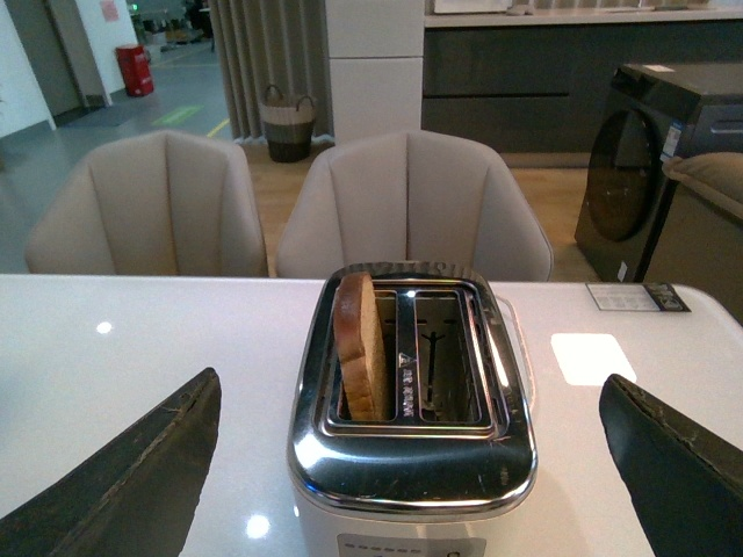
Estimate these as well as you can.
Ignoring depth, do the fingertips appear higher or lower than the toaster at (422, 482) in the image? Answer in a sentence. The fingertips are higher in the image.
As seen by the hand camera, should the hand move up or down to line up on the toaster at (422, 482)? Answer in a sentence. In the camera picture, the jaws need to travel toward the toaster at (422, 482) by going down.
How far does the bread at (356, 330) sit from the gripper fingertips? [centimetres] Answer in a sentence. Right now, the bread at (356, 330) is 21.0 cm from the gripper tips.
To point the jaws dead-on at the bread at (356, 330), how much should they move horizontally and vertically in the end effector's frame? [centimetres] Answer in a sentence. To line the gripper up with the bread at (356, 330) in its own frame, it should move 1.8 cm left and 11.2 cm down.
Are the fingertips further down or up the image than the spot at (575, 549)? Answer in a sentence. The fingertips are further up in the image.
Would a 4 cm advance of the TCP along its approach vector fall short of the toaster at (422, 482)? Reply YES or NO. YES
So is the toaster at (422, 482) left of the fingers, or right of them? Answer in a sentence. From the hand's current position, the toaster at (422, 482) is to the right.
